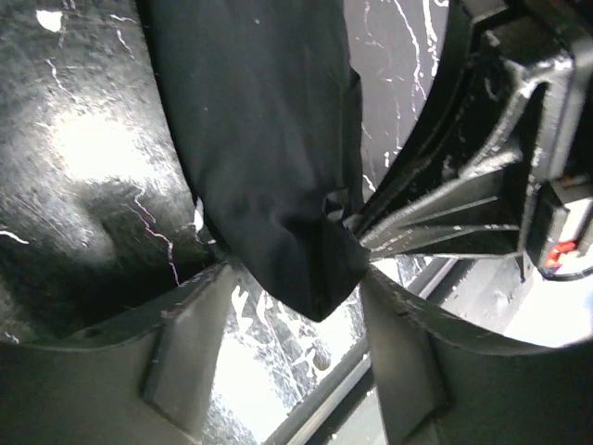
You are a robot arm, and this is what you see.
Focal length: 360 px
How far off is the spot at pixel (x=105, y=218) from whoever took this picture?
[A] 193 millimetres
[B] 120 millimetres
B
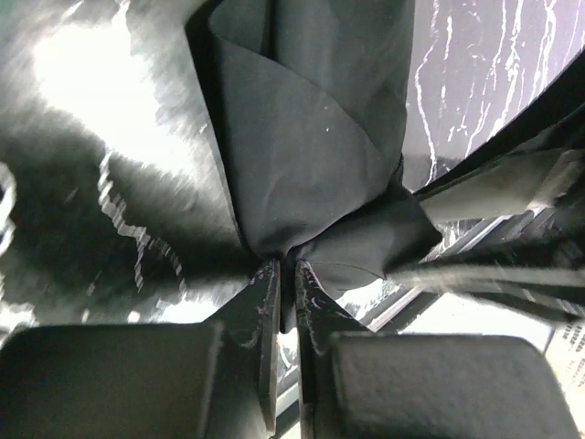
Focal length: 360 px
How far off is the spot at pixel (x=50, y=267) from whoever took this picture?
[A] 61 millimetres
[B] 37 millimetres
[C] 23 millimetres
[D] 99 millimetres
D
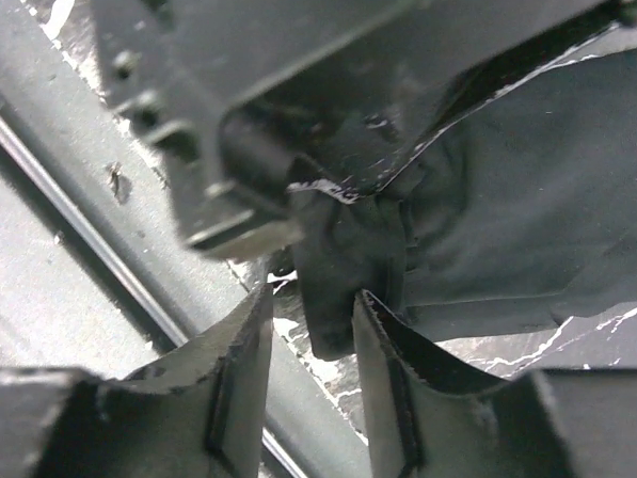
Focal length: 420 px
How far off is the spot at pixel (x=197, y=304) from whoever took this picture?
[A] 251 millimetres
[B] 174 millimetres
B
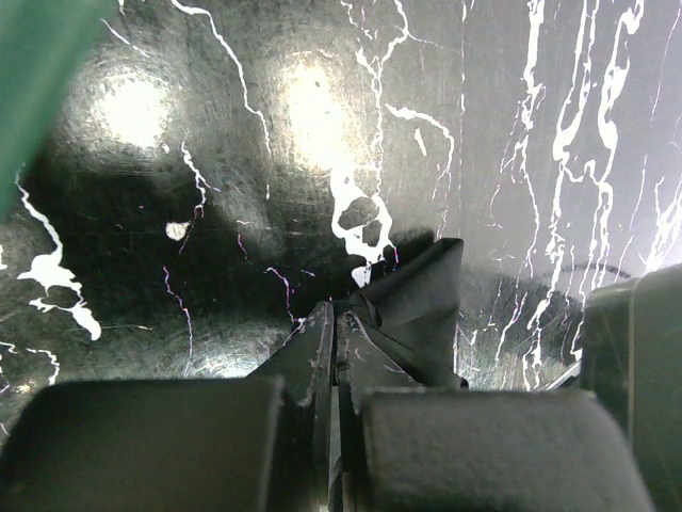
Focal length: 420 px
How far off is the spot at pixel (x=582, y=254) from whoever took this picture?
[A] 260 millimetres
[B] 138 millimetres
A
